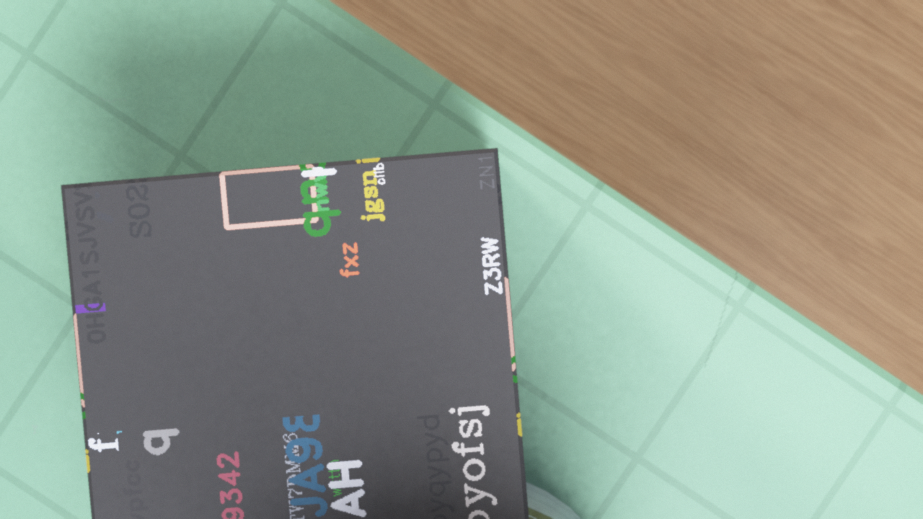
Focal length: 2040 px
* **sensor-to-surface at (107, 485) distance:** 0.37 metres
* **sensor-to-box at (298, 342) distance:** 0.37 metres
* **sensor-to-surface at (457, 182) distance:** 0.37 metres
